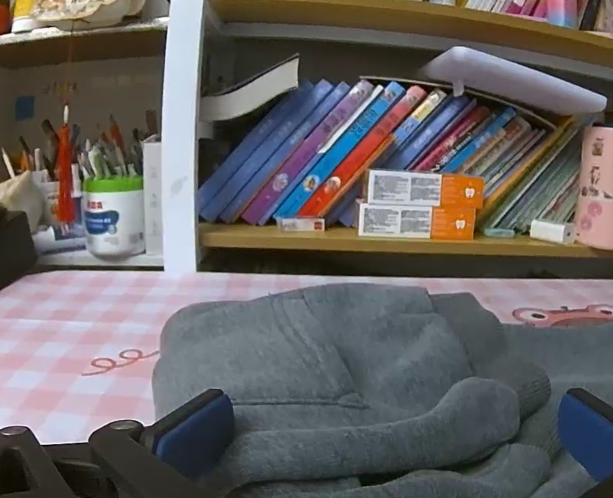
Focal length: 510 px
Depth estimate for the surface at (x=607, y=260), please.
Around 24.0 inches
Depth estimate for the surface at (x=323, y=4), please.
Around 21.3 inches
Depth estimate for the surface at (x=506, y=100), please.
Around 24.2 inches
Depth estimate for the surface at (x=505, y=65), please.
Around 20.1 inches
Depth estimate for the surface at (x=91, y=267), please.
Around 25.3 inches
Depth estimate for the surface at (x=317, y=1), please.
Around 20.9 inches
